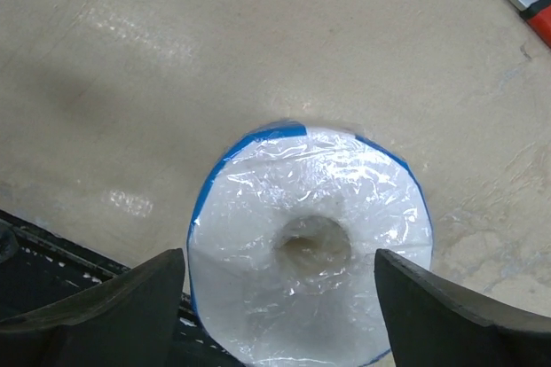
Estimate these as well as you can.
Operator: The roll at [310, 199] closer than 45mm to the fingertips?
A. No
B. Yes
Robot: B.
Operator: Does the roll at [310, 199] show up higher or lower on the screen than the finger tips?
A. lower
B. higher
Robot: B.
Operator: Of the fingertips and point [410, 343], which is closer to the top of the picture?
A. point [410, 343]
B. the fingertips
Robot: B.
